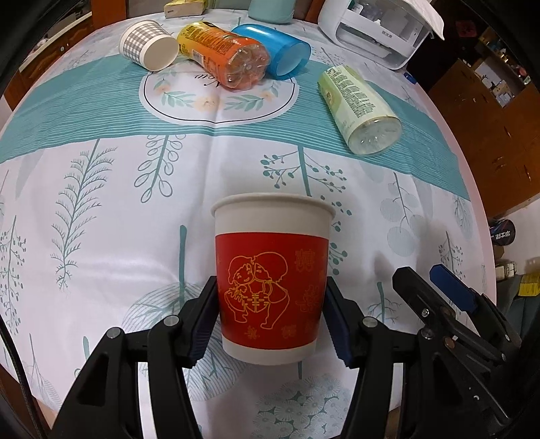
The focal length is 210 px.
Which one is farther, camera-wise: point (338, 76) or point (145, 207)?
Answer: I think point (338, 76).
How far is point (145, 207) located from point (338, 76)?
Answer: Estimated: 23.3 centimetres.
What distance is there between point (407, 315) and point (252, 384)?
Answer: My estimate is 15.8 centimetres.
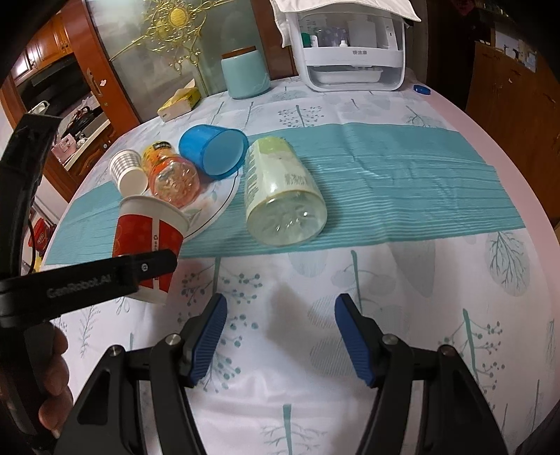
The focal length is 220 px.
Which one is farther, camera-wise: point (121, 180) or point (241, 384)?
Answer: I think point (121, 180).
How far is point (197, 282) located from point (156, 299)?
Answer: Estimated: 5.7 centimetres.
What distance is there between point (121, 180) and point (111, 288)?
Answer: My estimate is 26.7 centimetres.
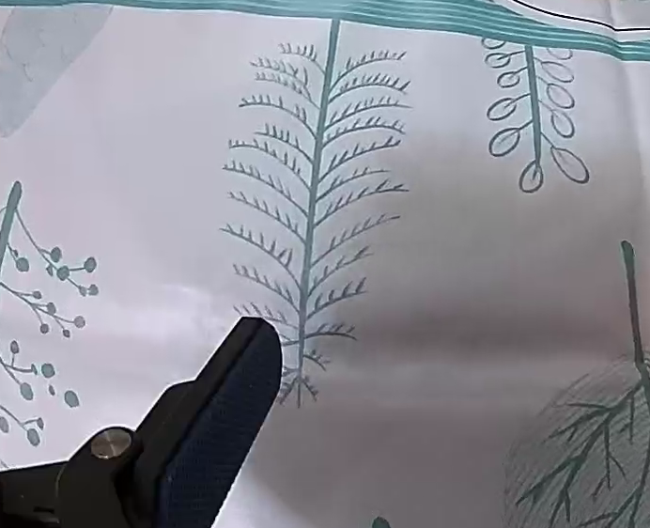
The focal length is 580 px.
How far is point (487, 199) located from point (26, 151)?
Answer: Estimated: 17.4 centimetres.
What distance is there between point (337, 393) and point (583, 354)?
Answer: My estimate is 7.8 centimetres.
